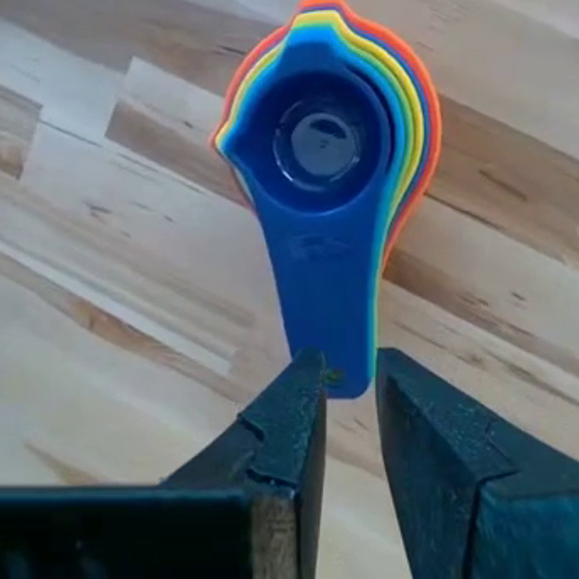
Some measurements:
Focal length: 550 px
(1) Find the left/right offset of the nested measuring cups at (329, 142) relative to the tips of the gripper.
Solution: Left: 0.1 centimetres.
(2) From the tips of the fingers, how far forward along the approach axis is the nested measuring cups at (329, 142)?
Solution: Roughly 11.4 centimetres.
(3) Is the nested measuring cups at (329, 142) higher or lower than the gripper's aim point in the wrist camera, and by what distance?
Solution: Up: 3.1 centimetres.
